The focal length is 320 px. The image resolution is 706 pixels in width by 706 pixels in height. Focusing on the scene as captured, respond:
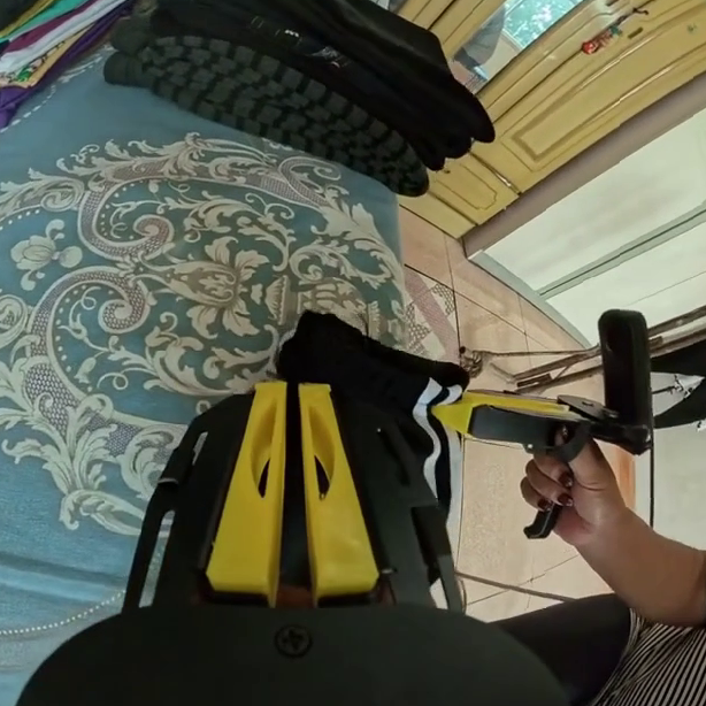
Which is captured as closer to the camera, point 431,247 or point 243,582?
point 243,582

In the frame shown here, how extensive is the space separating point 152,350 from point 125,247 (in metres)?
0.077

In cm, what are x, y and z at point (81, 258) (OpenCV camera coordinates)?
(-17.0, -6.9, 15.6)

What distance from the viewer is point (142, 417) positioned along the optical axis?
0.150 meters

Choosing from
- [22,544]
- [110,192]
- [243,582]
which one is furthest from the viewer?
[110,192]

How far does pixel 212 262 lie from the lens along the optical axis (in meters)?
0.205

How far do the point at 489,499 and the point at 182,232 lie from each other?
4.003ft

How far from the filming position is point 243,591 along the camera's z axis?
52mm

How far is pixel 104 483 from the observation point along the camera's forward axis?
0.418 ft

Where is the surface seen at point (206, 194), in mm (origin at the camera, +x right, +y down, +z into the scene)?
(-108, -127, 221)

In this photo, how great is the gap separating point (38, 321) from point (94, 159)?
0.486 feet

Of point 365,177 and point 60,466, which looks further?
point 365,177

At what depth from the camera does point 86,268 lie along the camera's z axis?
0.514ft

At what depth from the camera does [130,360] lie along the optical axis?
157 millimetres

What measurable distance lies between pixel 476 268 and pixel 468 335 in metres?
0.405

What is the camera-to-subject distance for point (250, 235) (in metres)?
0.228

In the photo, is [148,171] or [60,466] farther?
[148,171]

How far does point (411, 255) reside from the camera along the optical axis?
1184 millimetres

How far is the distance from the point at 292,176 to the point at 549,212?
123.4cm

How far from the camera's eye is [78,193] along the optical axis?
0.544 feet

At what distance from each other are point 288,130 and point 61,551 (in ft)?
1.250

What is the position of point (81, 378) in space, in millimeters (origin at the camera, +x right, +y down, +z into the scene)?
(-150, 10, 138)

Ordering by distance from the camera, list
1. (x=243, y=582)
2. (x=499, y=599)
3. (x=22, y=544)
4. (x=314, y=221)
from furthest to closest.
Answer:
(x=499, y=599), (x=314, y=221), (x=22, y=544), (x=243, y=582)
